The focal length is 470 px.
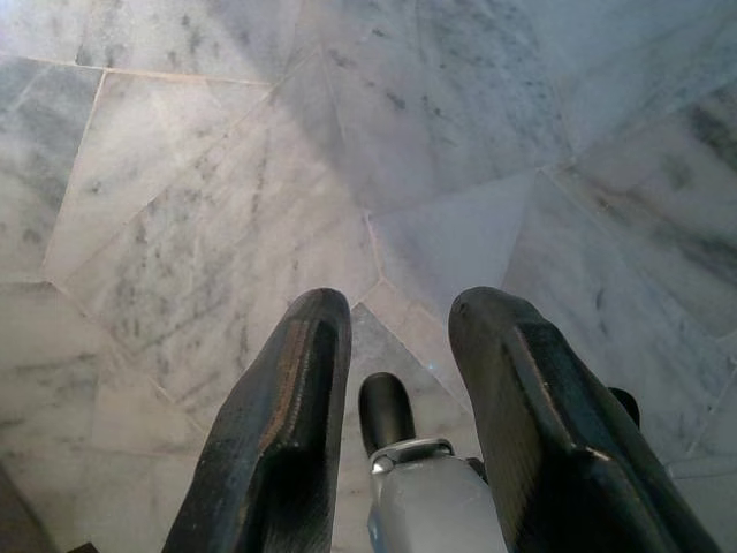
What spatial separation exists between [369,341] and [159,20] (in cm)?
56.6

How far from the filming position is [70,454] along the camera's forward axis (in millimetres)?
647

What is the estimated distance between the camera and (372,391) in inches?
24.75

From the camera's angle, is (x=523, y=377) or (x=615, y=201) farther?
(x=615, y=201)

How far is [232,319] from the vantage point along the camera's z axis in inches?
25.95

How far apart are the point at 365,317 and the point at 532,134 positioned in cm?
35.7

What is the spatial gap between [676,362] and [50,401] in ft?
2.898

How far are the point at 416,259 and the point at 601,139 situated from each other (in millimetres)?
322

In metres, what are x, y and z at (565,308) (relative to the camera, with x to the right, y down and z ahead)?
(0.270, 0.043, 0.659)

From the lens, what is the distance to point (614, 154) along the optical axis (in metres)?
0.673

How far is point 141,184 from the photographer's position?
0.672 metres

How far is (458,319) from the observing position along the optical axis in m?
0.104

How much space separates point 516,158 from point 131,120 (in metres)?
0.561

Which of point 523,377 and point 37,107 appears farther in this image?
point 37,107

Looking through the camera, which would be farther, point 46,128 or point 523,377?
point 46,128

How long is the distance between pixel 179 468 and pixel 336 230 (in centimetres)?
39.6

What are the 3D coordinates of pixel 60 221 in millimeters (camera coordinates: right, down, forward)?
(-453, -81, 669)

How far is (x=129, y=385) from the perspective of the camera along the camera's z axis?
0.654 metres

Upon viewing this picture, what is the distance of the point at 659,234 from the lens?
667 millimetres

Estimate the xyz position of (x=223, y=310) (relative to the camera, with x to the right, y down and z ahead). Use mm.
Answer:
(-212, 46, 660)

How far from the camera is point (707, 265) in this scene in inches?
26.20
